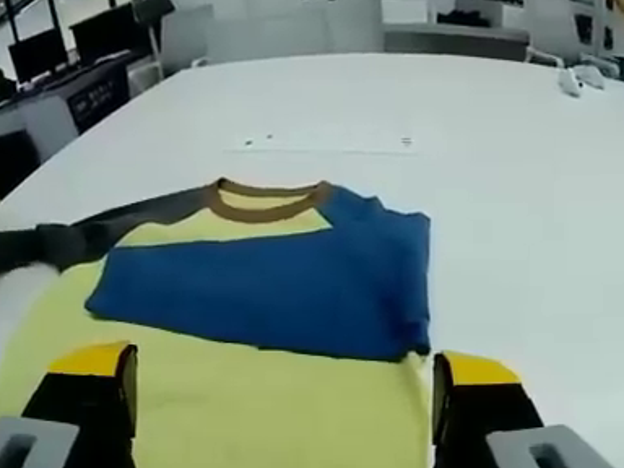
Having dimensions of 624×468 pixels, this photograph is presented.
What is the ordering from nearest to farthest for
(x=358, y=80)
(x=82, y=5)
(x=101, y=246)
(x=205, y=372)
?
1. (x=205, y=372)
2. (x=101, y=246)
3. (x=358, y=80)
4. (x=82, y=5)

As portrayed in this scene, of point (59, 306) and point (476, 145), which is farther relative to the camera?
point (476, 145)

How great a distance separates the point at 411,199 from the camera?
355mm

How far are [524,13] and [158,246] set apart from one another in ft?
7.624

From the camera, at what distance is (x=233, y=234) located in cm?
33.0

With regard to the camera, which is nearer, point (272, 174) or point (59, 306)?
point (59, 306)

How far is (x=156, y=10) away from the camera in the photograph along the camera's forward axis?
6.238ft

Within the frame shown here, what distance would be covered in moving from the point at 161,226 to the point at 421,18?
1966 mm

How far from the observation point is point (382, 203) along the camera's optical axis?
35.2 cm

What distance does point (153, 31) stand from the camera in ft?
6.626

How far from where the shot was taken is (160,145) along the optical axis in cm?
53.2

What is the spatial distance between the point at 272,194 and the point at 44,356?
11.55 inches

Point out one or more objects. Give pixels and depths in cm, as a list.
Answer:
- dark sleeve (39, 242): 31.7 cm
- collar (270, 195): 37.7 cm
- blue sleeve (267, 270): 28.8 cm

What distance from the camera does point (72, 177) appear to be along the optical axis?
484 millimetres

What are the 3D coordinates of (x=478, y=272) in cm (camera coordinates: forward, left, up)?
(26.9, -14.3, -3.5)

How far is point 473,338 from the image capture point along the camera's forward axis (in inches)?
8.79

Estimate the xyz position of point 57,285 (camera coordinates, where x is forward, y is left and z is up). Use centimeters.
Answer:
(28.1, 25.9, -6.1)

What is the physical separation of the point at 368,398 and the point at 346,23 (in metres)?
2.622
